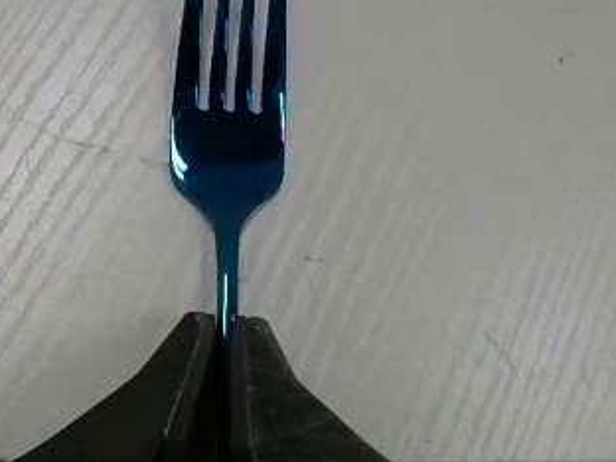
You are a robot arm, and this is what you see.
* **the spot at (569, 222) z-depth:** 0.169 metres
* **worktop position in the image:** (565, 60)
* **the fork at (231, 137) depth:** 0.153 metres
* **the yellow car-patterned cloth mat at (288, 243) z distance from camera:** Not found
